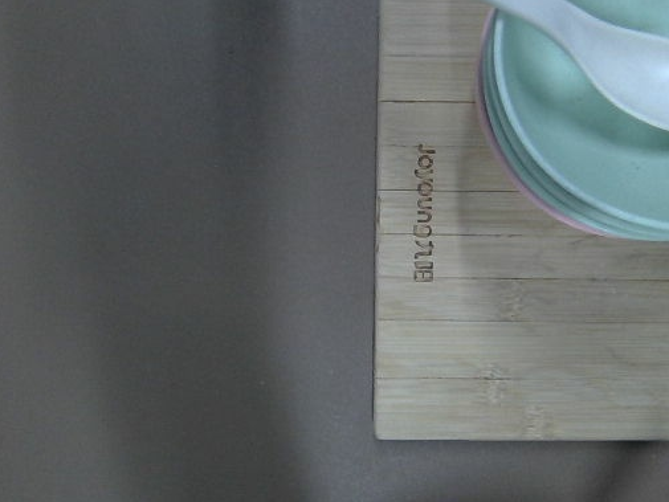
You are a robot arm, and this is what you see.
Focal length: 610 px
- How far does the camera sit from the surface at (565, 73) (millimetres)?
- 256 mm
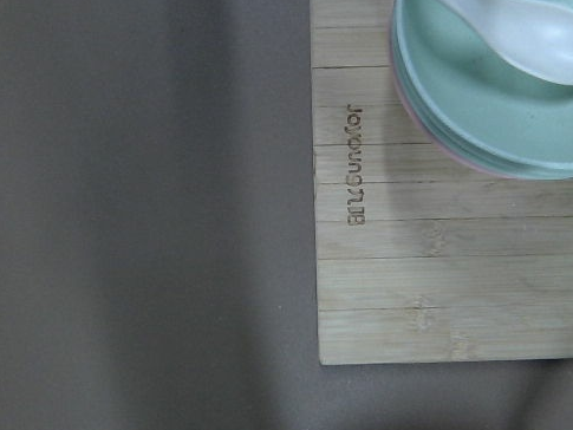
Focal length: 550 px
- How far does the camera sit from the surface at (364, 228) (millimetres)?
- 327 mm
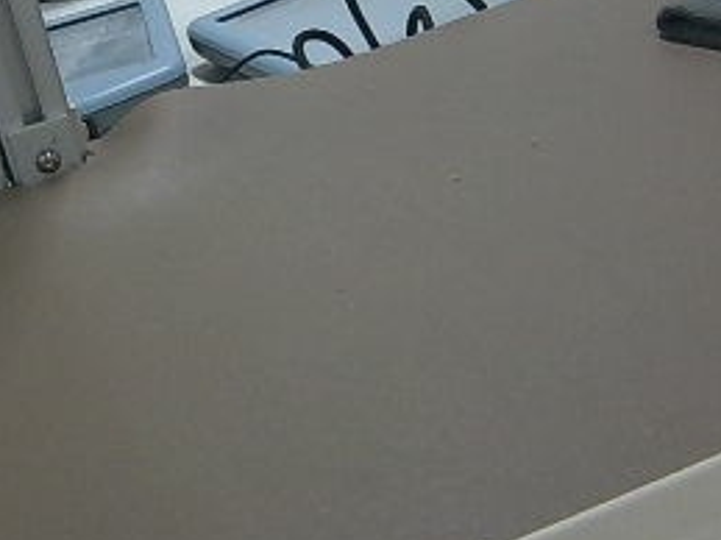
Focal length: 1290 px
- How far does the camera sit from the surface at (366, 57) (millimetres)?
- 573 mm
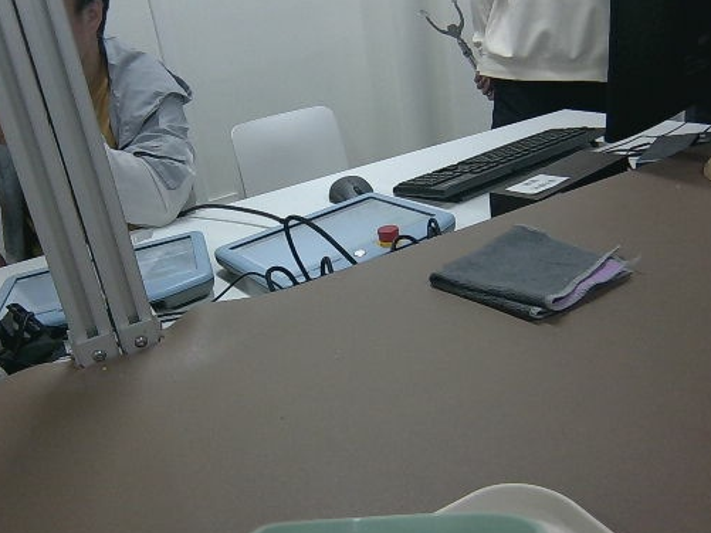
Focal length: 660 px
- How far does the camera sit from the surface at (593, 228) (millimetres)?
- 653 mm
